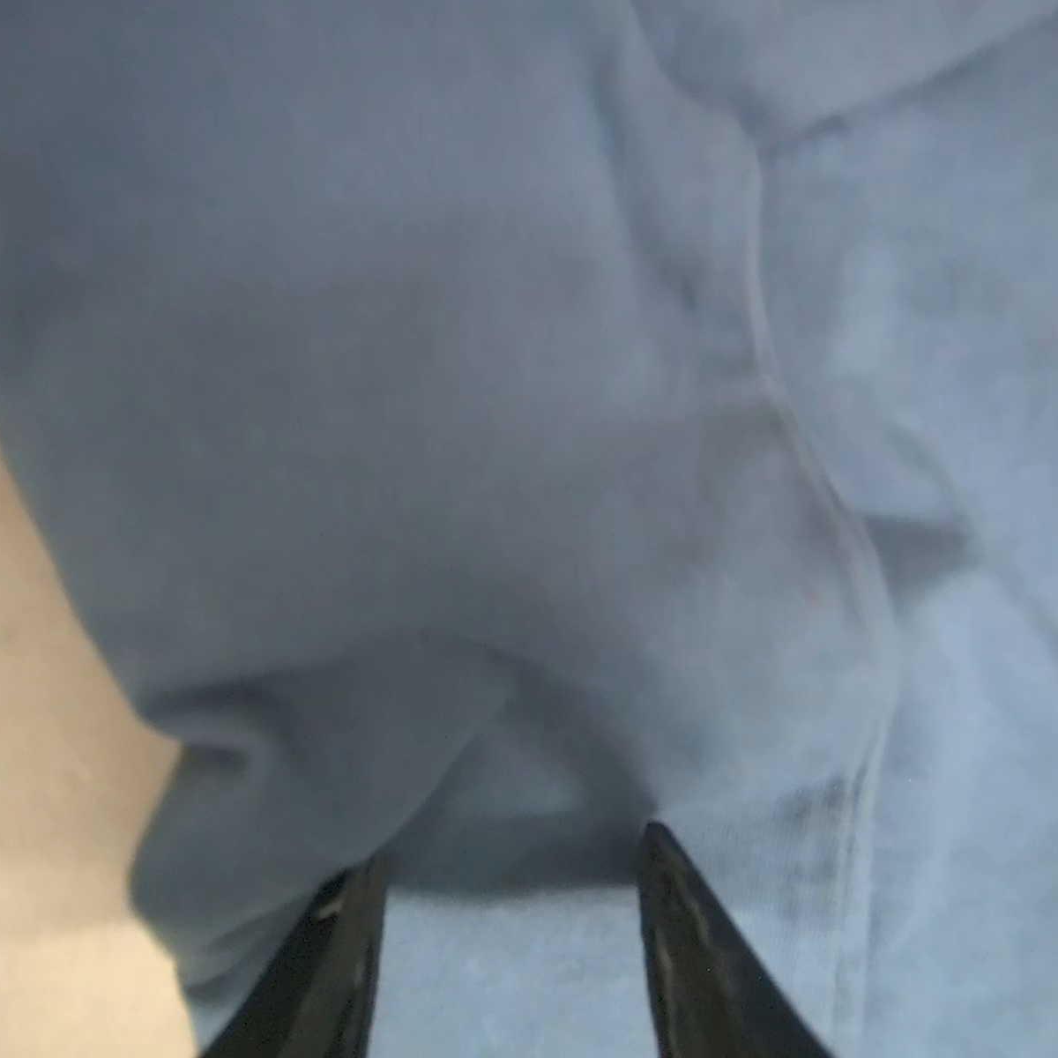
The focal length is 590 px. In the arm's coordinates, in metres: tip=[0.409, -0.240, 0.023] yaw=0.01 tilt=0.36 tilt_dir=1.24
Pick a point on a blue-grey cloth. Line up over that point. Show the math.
Blue-grey cloth: at (723, 416)
Spot straight below the gripper: (503, 832)
Gap right in the image ≈ 0.033 m
Gap up in the image ≈ 0.065 m
Image right, in the arm's axes = (cos(yaw), sin(yaw)) = (cos(0.01), sin(0.01)) = (1.000, 0.010)
Image up, in the arm's axes = (-sin(yaw), cos(yaw)) = (-0.010, 1.000)
Move = gap right * image right + gap up * image up = 0.033 * (1.000, 0.010) + 0.065 * (-0.010, 1.000) = (0.032, 0.065) m
Goal = tip + move = (0.409, -0.240) + (0.032, 0.065) = (0.441, -0.175) m
Distance to move = sqrt(0.032^2 + 0.065^2) = 0.072 m
Lined up to begin with (within 0.02 m)? 0.072 >= 0.02, so no
